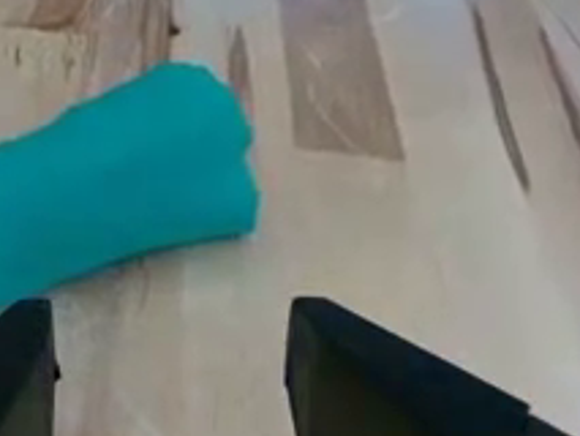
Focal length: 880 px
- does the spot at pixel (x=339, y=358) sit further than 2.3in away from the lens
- yes
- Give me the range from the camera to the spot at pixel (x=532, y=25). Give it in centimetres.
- 50.7cm
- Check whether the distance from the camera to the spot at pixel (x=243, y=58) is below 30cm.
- no
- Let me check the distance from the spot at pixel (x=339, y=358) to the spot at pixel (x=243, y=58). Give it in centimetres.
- 34.6cm
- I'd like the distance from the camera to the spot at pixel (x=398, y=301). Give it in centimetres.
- 33.2cm
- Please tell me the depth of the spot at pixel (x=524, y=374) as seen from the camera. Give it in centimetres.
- 32.2cm
